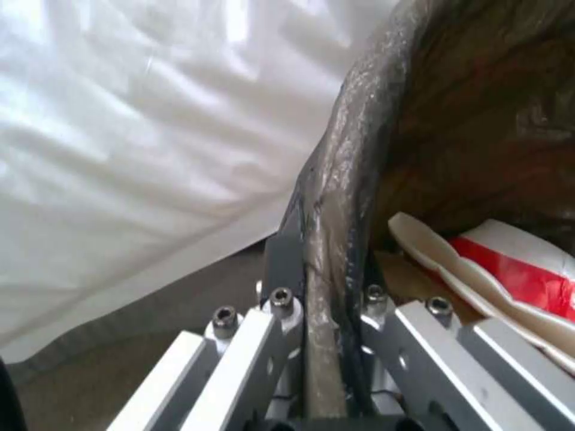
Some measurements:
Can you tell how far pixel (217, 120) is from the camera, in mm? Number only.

279

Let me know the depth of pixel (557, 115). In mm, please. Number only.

169

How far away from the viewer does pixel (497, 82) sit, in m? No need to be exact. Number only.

0.16

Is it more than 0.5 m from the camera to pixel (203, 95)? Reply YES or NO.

NO

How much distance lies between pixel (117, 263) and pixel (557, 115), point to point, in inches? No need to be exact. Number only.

15

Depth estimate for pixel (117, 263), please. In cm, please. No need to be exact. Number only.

33

